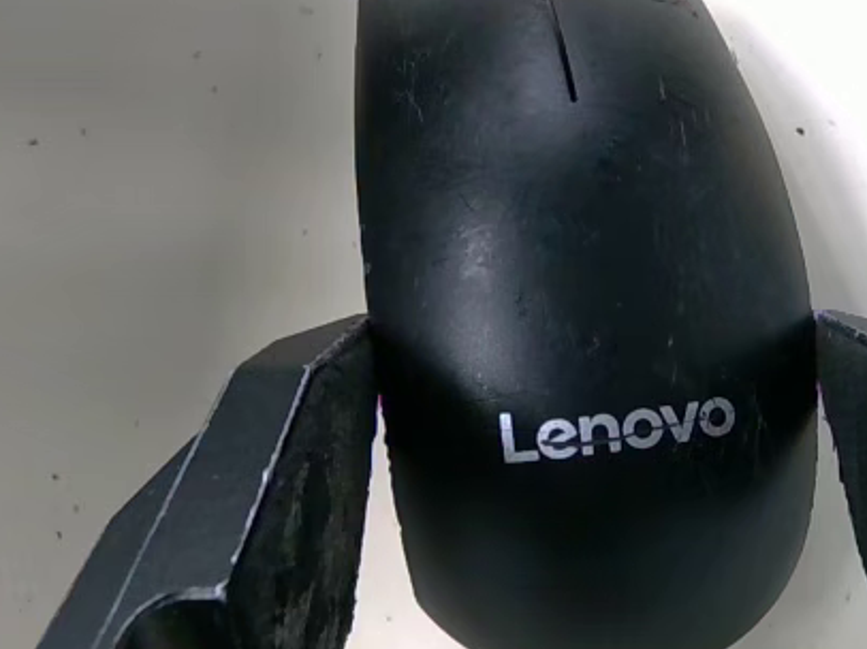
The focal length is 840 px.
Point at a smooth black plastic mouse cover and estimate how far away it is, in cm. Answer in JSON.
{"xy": [588, 291], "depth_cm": 8.8}
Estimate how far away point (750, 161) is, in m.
0.11
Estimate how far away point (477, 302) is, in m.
0.09
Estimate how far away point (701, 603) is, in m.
0.09
